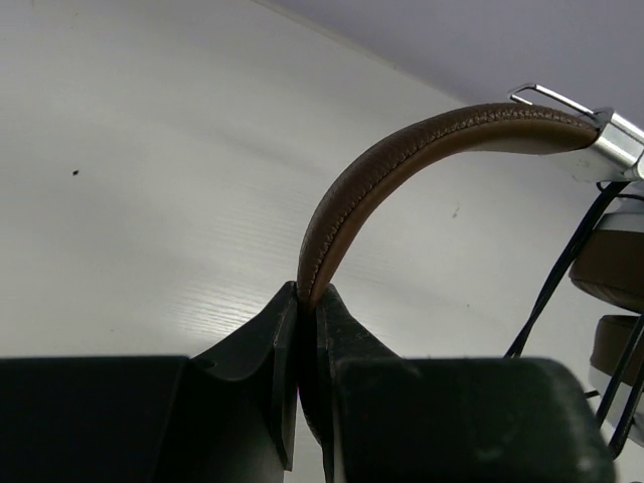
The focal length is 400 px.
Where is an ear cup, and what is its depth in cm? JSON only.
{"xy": [607, 271], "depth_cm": 15.2}
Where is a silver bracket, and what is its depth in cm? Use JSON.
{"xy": [614, 158], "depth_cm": 13.0}
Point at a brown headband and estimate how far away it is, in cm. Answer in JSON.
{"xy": [508, 128], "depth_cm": 12.1}
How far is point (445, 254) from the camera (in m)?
0.422
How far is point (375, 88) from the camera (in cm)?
47.8
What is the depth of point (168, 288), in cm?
28.7
